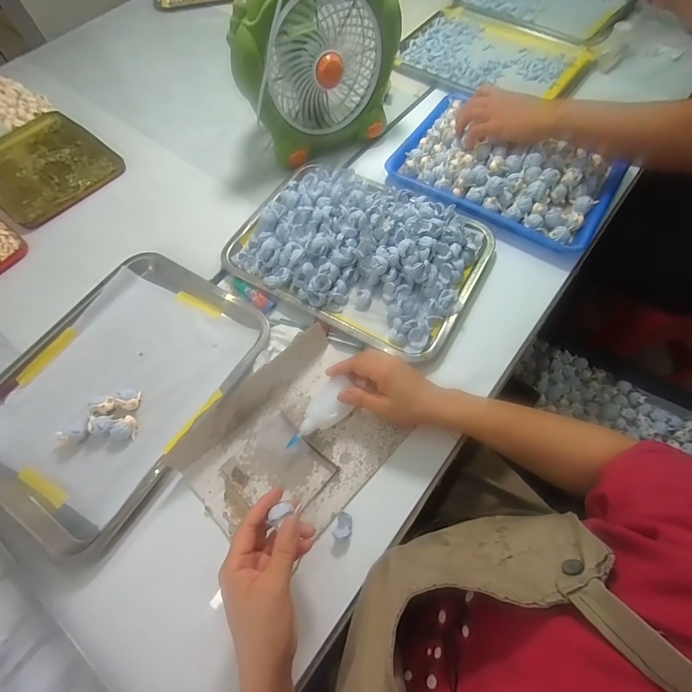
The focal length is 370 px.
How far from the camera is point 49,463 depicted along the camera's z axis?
44.2cm

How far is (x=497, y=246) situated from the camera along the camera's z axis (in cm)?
55.3

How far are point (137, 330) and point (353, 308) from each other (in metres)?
0.301

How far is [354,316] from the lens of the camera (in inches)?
20.57

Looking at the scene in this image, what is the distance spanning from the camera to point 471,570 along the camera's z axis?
274 millimetres

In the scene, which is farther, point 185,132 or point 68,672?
point 185,132

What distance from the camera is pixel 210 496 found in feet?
1.370

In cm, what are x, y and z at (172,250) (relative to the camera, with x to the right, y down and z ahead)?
(-27.7, -15.3, 59.0)

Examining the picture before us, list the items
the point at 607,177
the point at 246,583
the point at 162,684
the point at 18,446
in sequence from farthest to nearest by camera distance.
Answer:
the point at 607,177
the point at 18,446
the point at 162,684
the point at 246,583

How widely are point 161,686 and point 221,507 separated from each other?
157mm

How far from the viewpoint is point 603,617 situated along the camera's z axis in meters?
0.201

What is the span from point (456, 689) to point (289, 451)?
0.852 ft

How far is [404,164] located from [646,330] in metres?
0.887

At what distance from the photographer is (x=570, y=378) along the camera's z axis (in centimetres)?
80.3

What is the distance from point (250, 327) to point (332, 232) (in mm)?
187

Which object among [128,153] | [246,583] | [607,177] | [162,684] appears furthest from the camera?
[128,153]

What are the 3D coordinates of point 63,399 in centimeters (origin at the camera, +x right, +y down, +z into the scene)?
(-35.8, 6.8, 46.9)

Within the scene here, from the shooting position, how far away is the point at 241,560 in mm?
311

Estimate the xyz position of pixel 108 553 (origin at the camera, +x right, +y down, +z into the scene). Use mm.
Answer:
(-252, 220, 393)

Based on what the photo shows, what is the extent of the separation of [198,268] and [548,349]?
73.0cm

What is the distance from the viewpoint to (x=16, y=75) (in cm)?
80.0

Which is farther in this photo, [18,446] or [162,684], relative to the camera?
[18,446]
